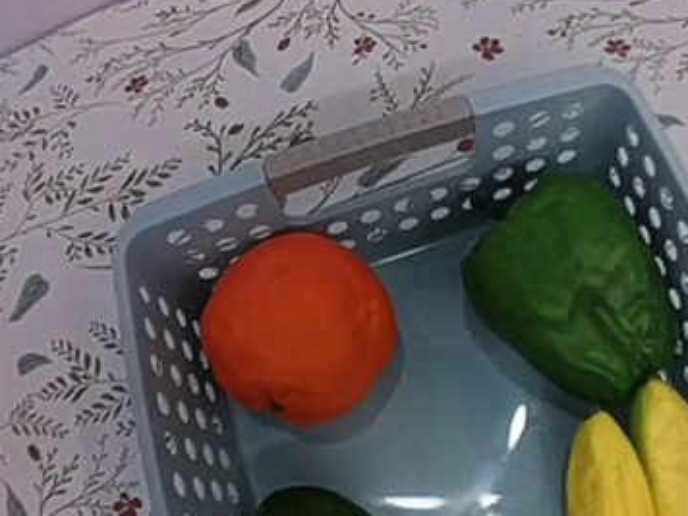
**Suppose two copies of the blue basket near (455,451) slid sideways at the same speed in opposite directions. Which way, left or right, is the one that exits the photo last going?
(A) left (B) right**
A

**Suppose the left side of the image were blacked out. Would the part of the blue basket near (455,451) be hidden?
(A) yes (B) no**
B

